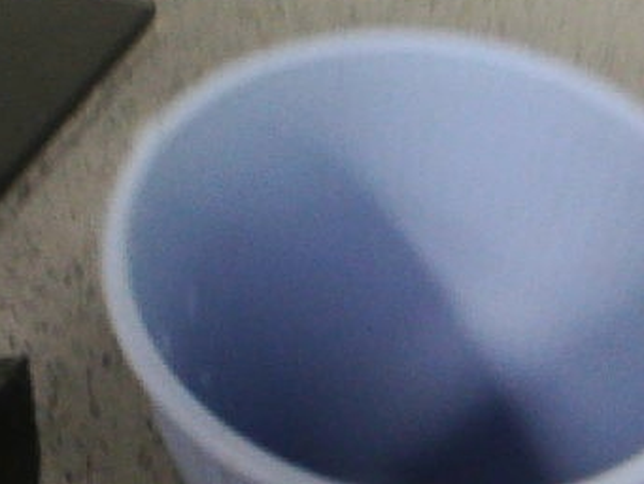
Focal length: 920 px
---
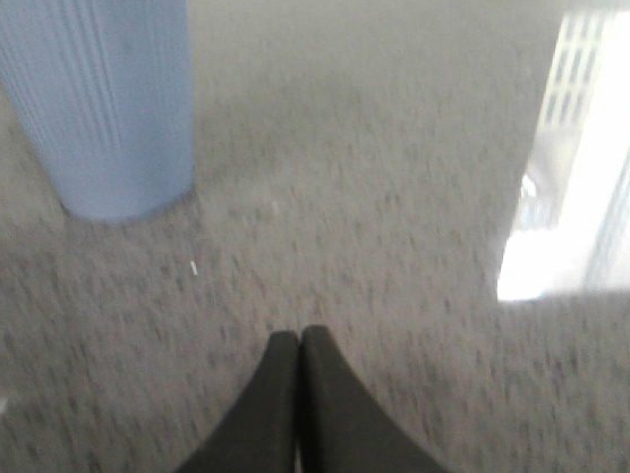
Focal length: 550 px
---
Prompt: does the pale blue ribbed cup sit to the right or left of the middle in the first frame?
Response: right

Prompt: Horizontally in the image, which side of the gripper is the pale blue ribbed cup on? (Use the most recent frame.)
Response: left

